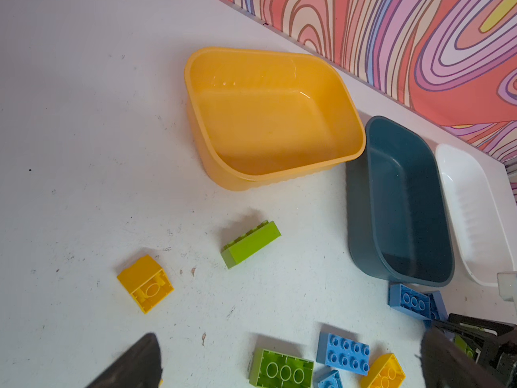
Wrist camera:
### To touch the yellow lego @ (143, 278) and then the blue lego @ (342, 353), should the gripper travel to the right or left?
right

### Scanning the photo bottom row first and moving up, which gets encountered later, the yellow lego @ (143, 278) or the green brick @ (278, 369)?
the yellow lego

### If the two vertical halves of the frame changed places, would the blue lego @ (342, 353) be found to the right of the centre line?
no

